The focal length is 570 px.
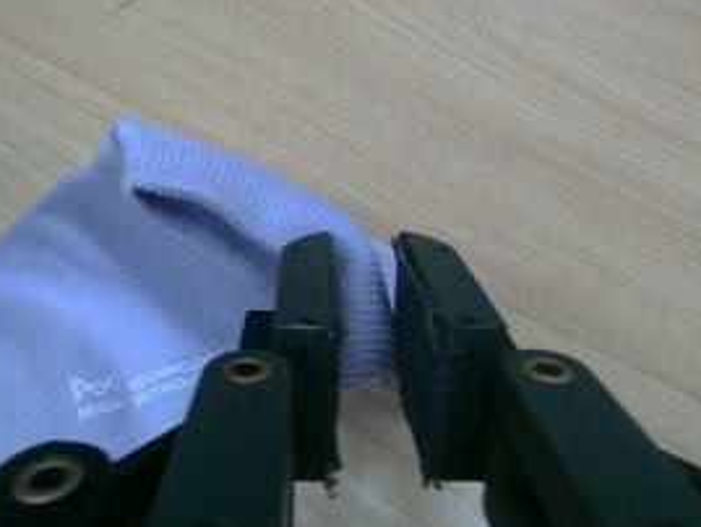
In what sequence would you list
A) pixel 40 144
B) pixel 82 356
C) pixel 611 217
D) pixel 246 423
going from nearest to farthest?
pixel 246 423 < pixel 82 356 < pixel 611 217 < pixel 40 144

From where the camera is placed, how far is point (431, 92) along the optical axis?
0.188 m

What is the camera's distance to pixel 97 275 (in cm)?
14.4

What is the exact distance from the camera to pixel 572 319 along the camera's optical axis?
144 mm

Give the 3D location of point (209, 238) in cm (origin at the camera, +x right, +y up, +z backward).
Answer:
(-3.3, 0.6, -13.0)

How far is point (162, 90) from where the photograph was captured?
19.7cm

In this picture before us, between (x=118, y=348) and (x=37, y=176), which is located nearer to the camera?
(x=118, y=348)

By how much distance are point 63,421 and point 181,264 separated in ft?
0.139

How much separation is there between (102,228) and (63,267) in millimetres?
15

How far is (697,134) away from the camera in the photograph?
173 mm

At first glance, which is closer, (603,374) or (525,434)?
(525,434)

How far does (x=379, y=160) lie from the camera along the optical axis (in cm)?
17.4

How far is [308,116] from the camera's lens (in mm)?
186

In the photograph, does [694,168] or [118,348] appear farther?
[694,168]

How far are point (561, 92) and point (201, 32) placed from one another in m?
0.133

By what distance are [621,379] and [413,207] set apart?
6.8 centimetres

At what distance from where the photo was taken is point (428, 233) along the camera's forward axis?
6.28 inches

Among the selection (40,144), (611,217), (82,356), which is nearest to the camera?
(82,356)

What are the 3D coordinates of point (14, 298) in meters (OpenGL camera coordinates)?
(-0.084, -0.009, -0.137)

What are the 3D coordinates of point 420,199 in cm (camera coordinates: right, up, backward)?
(2.0, 1.9, -16.6)

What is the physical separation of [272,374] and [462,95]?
0.148m

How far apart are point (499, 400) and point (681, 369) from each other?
8.7 cm

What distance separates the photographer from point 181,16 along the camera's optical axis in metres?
0.219
